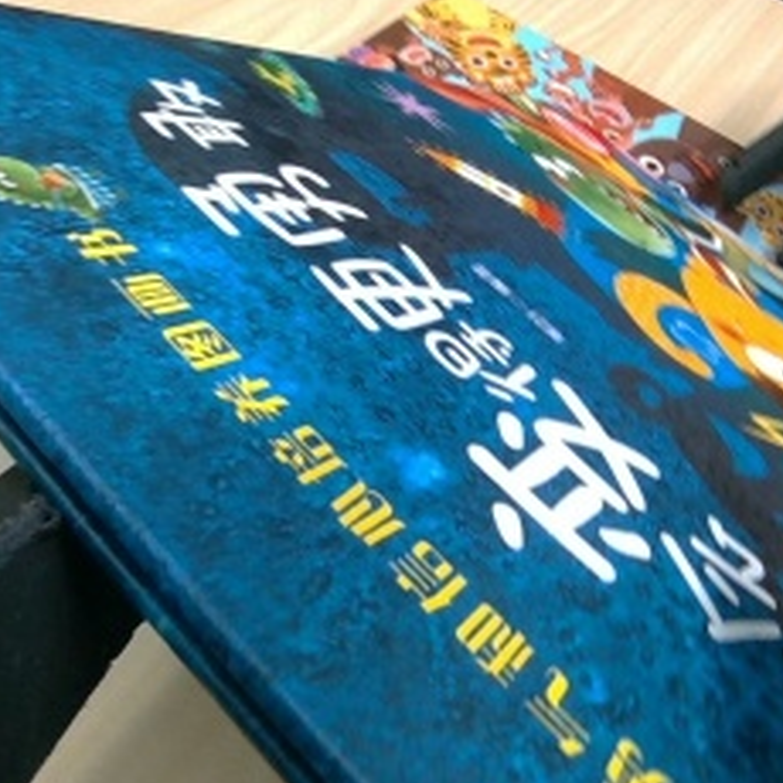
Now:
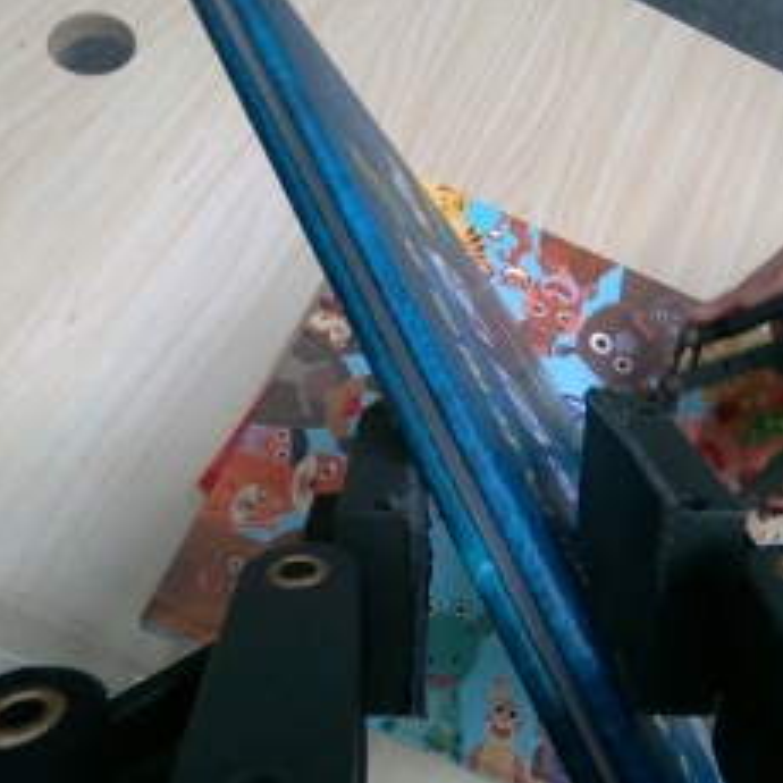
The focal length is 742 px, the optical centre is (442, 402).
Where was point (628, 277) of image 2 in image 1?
[688, 123]
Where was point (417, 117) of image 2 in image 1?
out of view
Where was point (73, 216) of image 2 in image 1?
out of view
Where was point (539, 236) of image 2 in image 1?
[592, 69]
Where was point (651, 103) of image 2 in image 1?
[725, 37]
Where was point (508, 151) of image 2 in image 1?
[569, 35]
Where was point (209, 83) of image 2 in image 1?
out of view
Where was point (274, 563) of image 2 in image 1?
on the gripper
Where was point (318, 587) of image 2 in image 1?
on the gripper
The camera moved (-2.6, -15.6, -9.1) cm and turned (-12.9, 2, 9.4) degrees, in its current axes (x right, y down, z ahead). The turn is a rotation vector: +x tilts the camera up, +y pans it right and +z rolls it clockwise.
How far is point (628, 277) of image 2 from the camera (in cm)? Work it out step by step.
Match in image 1: (688, 123)
Lens distortion: small
Without the rotation = (688, 123) rotated by (12.9, -2, -9.4) degrees = (620, -125)
Parallax in y = -125 - 277 = -402 px
Pixels from centre = -125 - 402 = -527 px
Depth = (focal length * move down - pixels from centre * move ahead) / parallax = (742 * (-15.6) - (-527) * (-9.1)) / (-402) = (-11575.2 - 4795.7) / (-402) = -16370.9 / (-402) = 40.7 cm
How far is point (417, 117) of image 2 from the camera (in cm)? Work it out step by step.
Match in image 1: out of view, so can't triangulate
Depth ≈ 46.4 cm
